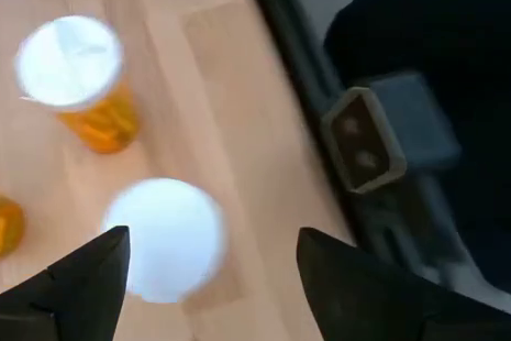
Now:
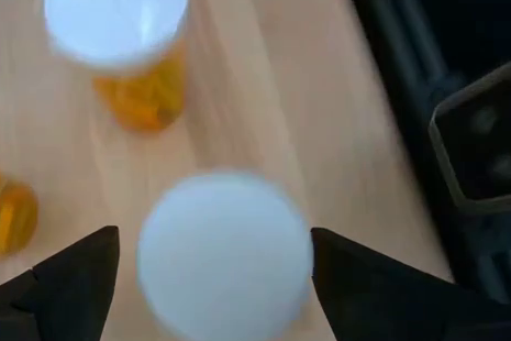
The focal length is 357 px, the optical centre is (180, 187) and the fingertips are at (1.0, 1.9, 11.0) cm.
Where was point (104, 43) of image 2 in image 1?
[64, 90]
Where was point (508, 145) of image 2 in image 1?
[364, 143]
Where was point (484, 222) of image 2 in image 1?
[377, 204]
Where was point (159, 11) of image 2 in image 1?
[102, 64]
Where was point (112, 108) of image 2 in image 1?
[79, 135]
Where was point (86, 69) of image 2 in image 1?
[52, 110]
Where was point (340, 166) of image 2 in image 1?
[265, 168]
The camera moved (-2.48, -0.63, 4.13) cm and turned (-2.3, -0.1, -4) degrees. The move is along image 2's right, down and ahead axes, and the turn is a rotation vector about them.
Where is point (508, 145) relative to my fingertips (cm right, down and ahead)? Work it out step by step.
Same point in image 1: (364, 143)
Lens distortion: small
With the camera's turn undone = (364, 143) rotated by (2.3, 0.1, 4) degrees = (369, 141)
Parallax in x = 369 − 508 = -139 px
Pixels from centre = 369 − 180 = 189 px
Depth = (focal length × move right − pixels from centre × move ahead) / parallax = (357 × (-2.48) − 189 × 4.13) / (-139) = (-885.36 − 780.57) / (-139) = -1665.93 / (-139) = 12.0 cm
Right of the camera ≈ 11.2 cm
Down from the camera ≈ -1.4 cm
Offset = (right, down, depth) − fingertips = (11.2, -1.4, 12.0) − (1.0, 1.9, 11.0) = (10.2, -3.3, 1.0) cm
Between the fingers? no
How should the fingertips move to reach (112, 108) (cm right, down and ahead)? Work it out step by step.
Same point in image 1: (79, 135)
Lens distortion: small
With the camera's turn undone = (79, 135) rotated by (2.3, 0.1, 4) degrees = (83, 113)
Parallax in x = 83 − 112 = -29 px
Pixels from centre = 83 − 180 = -97 px
Depth = (focal length × move right − pixels from centre × move ahead) / parallax = (357 × (-2.48) − (-97) × 4.13) / (-29) = (-885.36 − (-400.61)) / (-29) = -484.75 / (-29) = 16.7 cm
Right of the camera = (x − centre x) × depth / focal length = (112 − 180) × 16.7 / 357 = -3.2 cm
Down from the camera = (y − centre y) × depth / focal length = (108 − 187) × 16.7 / 357 = -3.7 cm
Offset = (right, down, depth) − fingertips = (-3.2, -3.7, 16.7) − (1.0, 1.9, 11.0) = (-4.2, -5.6, 5.7) cm
Between the fingers? no
